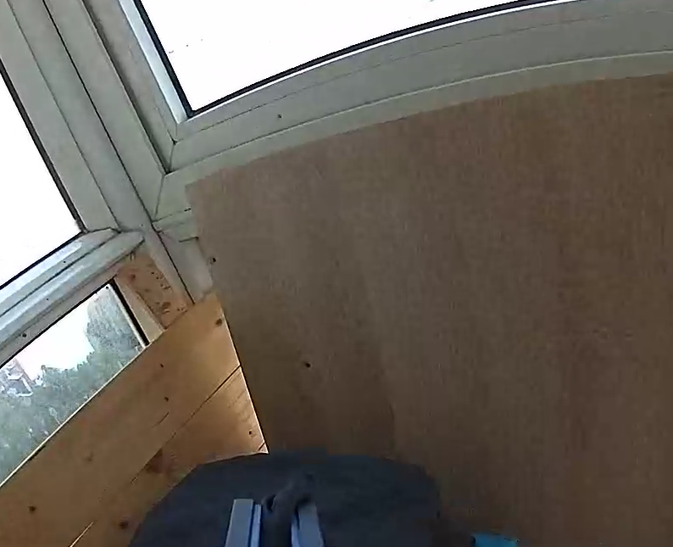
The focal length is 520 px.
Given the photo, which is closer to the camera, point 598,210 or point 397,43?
point 598,210

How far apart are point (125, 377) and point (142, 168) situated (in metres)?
0.233

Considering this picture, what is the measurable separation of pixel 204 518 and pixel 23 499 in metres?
0.175

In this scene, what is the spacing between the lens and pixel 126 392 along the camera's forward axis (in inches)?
19.45

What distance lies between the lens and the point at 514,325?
40.2cm

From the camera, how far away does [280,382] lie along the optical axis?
1.766ft

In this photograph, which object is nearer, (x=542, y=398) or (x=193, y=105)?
(x=542, y=398)

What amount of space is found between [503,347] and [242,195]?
0.892 feet

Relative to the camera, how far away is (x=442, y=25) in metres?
0.385

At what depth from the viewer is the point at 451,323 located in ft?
1.409

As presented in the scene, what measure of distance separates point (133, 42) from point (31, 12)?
13.7 centimetres

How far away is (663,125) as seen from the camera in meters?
0.307

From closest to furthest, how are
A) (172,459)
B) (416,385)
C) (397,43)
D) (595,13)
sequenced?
(595,13), (397,43), (416,385), (172,459)

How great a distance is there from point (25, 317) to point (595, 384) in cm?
52.2

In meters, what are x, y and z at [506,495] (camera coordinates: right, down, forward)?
(0.165, 0.200, 0.443)

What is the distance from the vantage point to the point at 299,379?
0.525m

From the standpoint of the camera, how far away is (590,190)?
0.347 metres

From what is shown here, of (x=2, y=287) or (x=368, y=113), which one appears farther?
(x=2, y=287)

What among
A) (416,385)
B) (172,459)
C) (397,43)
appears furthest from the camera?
(172,459)

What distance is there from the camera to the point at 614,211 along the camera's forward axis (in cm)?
34.2

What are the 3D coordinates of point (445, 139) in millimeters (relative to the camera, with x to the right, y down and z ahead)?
(84, -104, 388)

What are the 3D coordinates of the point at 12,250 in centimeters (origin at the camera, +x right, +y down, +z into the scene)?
(-35.6, -4.0, 50.6)

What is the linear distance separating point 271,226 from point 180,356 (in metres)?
0.189
